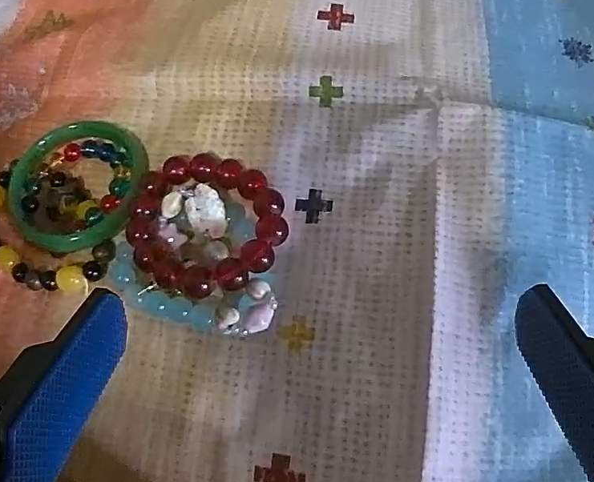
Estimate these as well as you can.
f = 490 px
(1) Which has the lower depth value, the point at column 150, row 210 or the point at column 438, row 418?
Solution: The point at column 438, row 418
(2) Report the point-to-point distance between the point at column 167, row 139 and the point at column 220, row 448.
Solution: ~5.7 inches
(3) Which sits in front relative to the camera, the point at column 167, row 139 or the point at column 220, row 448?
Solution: The point at column 220, row 448
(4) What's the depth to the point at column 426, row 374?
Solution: ~7.1 inches
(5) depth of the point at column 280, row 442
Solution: ~7.1 inches
